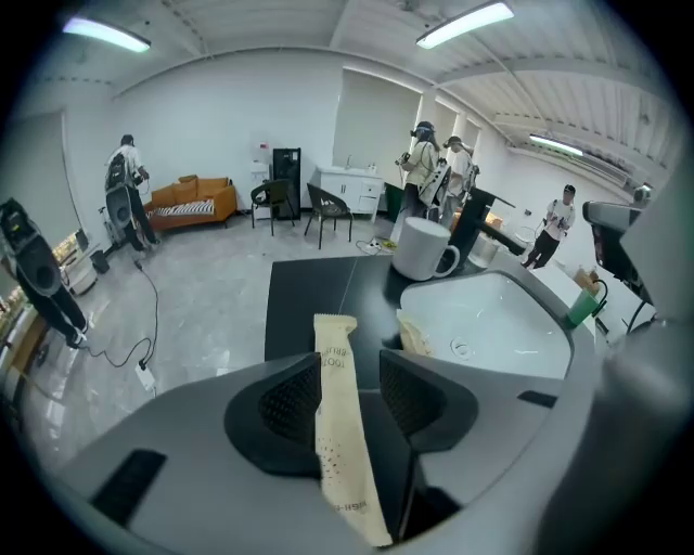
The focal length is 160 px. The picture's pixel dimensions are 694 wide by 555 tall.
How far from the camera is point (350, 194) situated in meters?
2.360

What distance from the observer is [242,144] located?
177.6cm

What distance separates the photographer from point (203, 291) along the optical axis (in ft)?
3.564

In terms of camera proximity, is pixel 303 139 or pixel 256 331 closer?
pixel 256 331

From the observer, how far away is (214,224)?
201.0 cm

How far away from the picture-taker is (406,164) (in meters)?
1.473

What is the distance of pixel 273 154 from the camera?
175.9 cm

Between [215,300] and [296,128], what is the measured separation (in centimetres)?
255.8

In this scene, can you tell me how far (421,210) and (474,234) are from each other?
1.508 metres

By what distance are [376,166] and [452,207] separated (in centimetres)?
153.9

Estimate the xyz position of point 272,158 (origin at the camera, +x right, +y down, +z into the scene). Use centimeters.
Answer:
(-106.7, -161.2, 188.5)

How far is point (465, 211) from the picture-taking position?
28.8 centimetres

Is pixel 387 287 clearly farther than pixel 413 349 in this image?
Yes

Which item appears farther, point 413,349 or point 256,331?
point 256,331

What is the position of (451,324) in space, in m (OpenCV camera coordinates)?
(0.169, 0.084, 0.238)

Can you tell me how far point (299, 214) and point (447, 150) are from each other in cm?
345.0

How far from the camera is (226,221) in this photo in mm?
2058
